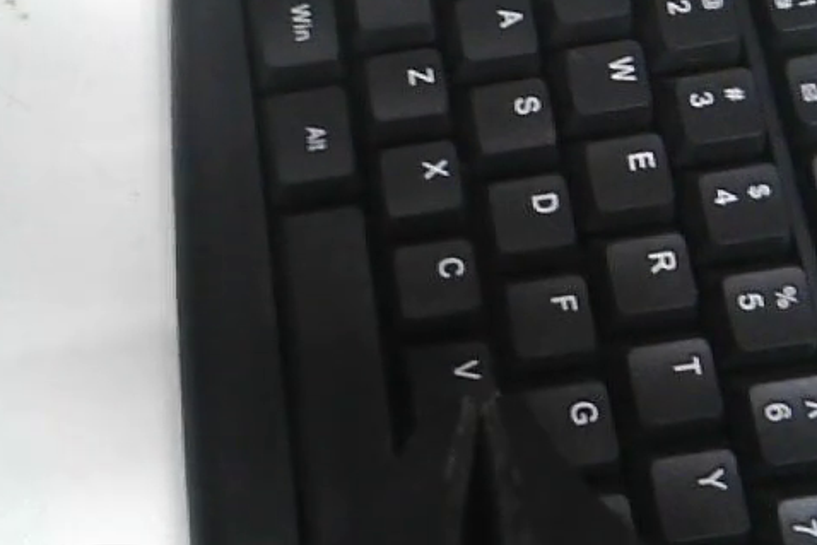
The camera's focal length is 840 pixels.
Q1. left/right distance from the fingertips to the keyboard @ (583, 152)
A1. 2.1cm to the right to line up with the keyboard @ (583, 152).

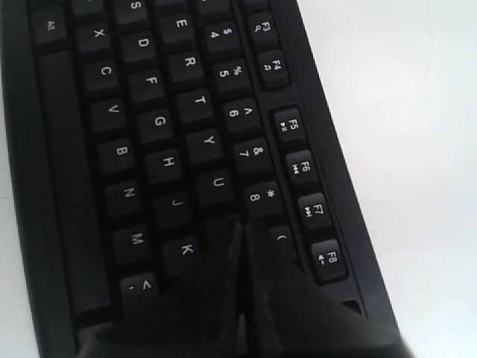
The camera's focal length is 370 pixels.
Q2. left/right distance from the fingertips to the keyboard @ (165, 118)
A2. 3.3cm to the left to line up with the keyboard @ (165, 118).

